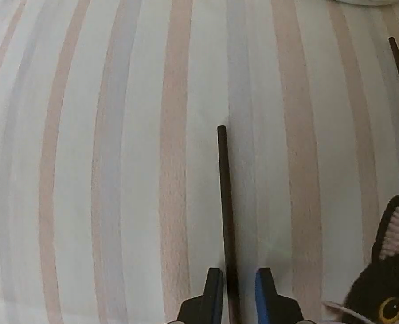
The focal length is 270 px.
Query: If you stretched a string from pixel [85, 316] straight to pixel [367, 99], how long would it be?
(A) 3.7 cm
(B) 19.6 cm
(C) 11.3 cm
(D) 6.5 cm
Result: (B)
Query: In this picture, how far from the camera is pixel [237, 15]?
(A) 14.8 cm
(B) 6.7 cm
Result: (A)
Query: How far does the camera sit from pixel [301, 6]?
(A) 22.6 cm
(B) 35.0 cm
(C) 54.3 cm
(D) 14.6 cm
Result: (D)
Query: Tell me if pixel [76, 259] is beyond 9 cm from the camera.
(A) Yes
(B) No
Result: (A)
